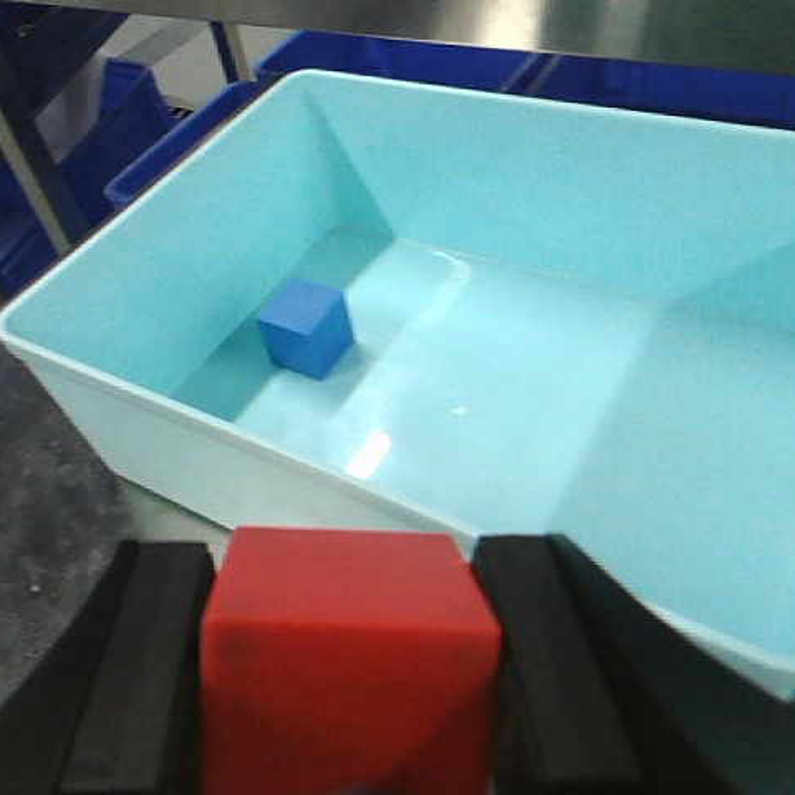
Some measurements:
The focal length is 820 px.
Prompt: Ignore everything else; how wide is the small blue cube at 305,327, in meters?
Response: 0.052 m.

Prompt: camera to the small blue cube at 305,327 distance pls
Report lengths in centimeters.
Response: 40.5 cm.

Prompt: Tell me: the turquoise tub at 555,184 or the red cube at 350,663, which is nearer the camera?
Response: The red cube.

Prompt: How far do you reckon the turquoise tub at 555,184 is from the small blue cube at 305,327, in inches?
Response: 5.7 in.

